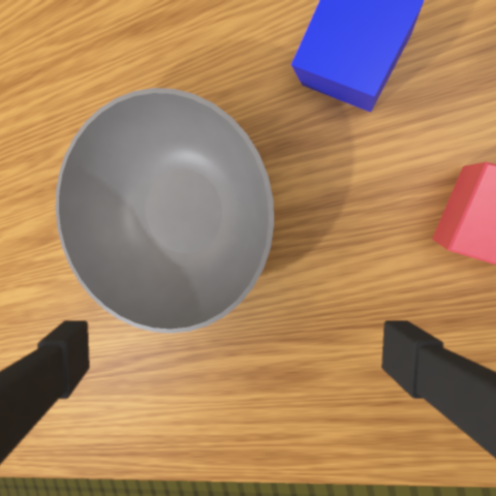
Operator: In this wrist-cam shot, is pixel (432, 433) on the left or the right side of the fingers?
(A) left
(B) right
Robot: (B) right
Operator: Measured only along the gripper's pointing direction, how far away from the fingertips is the cube at (354, 48)?
(A) 79 mm
(B) 46 mm
(C) 16 mm
(D) 27 mm
Robot: (A) 79 mm
Operator: How far does the arm still need to advance before the fingertips are even with the block at (495, 217)?
(A) 168 mm
(B) 35 mm
(C) 99 mm
(D) 59 mm
Robot: (D) 59 mm
Operator: Move the end effector until it points at the cube at (354, 48) — how far in each direction, sideways and vertical?
(A) left 67 mm and up 131 mm
(B) right 67 mm and up 131 mm
(C) left 67 mm and down 131 mm
(D) right 67 mm and down 131 mm
Robot: (B) right 67 mm and up 131 mm
Operator: how far should the hand go to the side and up or down to be in front of the bowl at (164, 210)
(A) left 44 mm and down 44 mm
(B) right 44 mm and up 44 mm
(C) left 44 mm and up 44 mm
(D) right 44 mm and down 44 mm
Robot: (C) left 44 mm and up 44 mm
